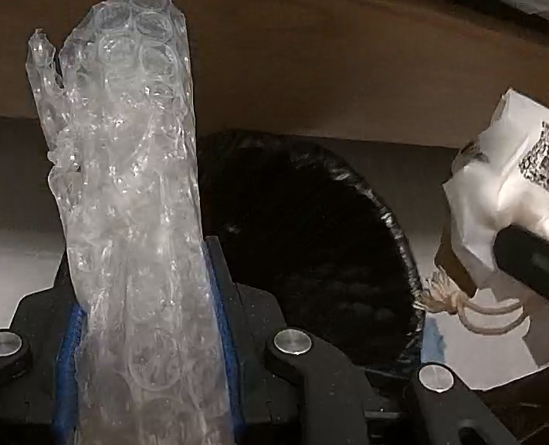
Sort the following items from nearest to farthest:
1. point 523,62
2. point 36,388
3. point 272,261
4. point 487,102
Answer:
point 36,388
point 523,62
point 487,102
point 272,261

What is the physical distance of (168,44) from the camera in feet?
0.389

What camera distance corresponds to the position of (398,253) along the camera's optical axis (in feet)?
1.239

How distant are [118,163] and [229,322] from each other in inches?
1.71

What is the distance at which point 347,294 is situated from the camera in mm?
432

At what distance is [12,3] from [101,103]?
0.120m

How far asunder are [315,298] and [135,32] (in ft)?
1.249

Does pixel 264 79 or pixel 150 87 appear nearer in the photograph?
pixel 150 87

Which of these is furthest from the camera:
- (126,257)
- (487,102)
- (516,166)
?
(487,102)

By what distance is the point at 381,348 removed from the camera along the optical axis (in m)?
0.386

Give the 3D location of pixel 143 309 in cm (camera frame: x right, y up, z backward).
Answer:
(-2.5, -1.8, -9.1)

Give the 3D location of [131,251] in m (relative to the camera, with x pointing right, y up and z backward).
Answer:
(-0.029, -0.006, -0.096)

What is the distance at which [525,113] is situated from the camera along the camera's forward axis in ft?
0.527

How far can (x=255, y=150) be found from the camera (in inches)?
13.62

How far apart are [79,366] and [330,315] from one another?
382mm

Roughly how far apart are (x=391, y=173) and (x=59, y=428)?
670mm

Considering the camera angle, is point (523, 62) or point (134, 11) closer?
point (134, 11)

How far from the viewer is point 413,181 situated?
70.8cm

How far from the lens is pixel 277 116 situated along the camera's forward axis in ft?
1.077

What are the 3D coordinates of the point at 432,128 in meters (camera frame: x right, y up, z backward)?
(0.134, 0.072, -0.376)

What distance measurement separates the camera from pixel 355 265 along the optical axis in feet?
1.368

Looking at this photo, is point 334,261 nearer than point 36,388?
No

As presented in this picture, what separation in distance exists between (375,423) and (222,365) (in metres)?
0.031
